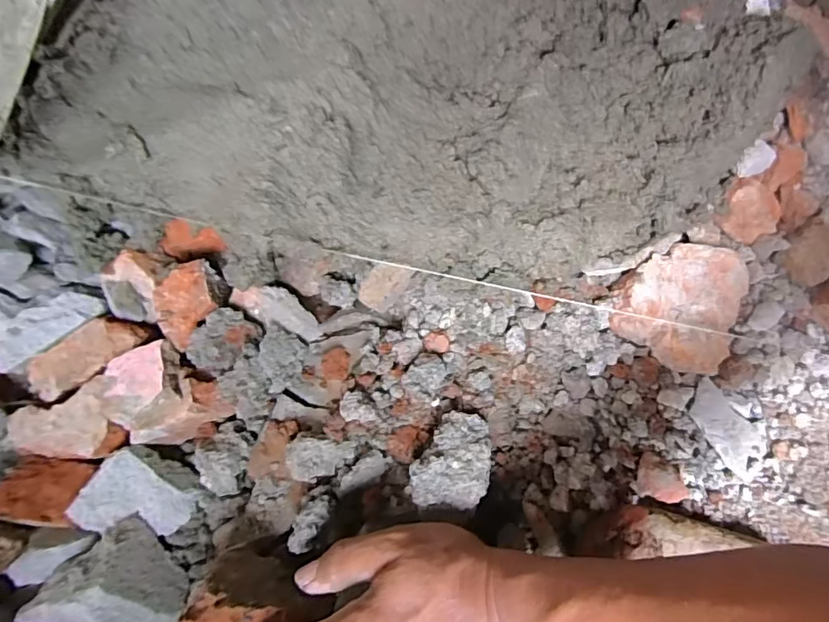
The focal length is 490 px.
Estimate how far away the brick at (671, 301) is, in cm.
36.0
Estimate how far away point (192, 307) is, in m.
0.34
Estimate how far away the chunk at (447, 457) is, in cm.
32.3
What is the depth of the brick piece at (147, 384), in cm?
32.4
